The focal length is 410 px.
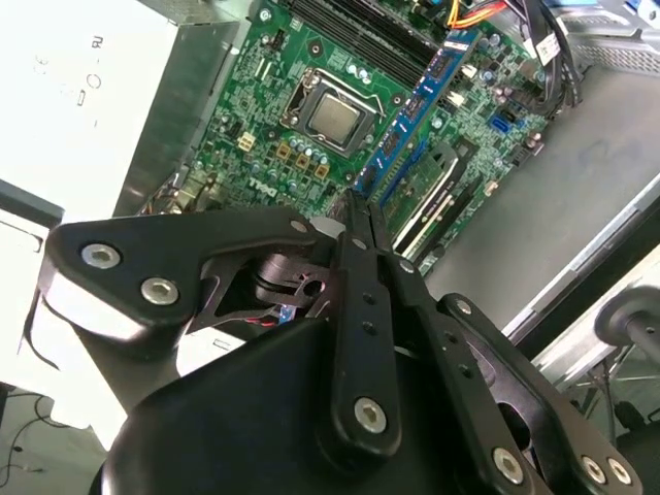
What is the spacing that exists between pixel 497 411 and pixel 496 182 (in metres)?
0.32

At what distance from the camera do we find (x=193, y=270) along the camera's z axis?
0.269 feet

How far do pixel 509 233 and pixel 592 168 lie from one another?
2.94 inches

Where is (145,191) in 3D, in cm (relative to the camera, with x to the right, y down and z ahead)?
(-12.3, -3.6, 27.5)

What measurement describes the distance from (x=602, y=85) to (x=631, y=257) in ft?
0.52

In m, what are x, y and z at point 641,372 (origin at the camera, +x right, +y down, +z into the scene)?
(1.211, 0.497, 1.561)

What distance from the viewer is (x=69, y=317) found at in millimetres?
71

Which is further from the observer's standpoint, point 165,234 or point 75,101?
point 75,101

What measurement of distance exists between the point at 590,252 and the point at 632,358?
173.0cm

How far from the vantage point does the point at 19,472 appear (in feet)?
5.87

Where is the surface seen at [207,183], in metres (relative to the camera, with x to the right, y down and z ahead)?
(-0.107, -0.054, 0.361)

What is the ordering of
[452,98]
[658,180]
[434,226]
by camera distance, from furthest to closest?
1. [434,226]
2. [452,98]
3. [658,180]

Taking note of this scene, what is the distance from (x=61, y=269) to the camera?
68 mm

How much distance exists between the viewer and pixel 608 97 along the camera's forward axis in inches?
11.49

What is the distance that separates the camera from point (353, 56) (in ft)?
1.03

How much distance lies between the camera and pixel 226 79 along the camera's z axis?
1.054 feet

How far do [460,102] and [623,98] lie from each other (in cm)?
10.8

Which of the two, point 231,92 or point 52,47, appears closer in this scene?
point 52,47

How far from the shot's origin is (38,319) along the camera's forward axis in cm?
7.7

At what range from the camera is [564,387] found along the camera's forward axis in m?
0.51

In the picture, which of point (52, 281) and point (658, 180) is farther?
point (658, 180)

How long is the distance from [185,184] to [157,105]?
16.4 centimetres

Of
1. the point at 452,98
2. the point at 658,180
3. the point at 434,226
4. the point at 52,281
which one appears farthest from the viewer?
the point at 434,226
